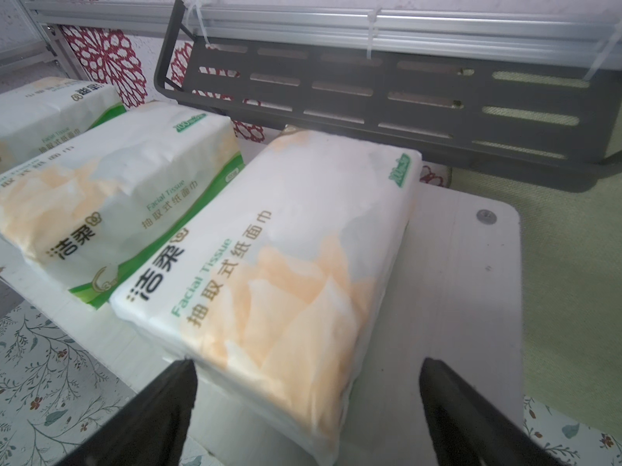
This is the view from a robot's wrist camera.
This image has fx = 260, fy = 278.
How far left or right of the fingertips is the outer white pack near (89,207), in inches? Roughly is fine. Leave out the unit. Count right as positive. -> -4
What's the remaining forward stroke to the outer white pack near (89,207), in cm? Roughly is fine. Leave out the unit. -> 6
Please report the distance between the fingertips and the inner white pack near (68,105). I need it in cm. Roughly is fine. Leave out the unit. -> 29
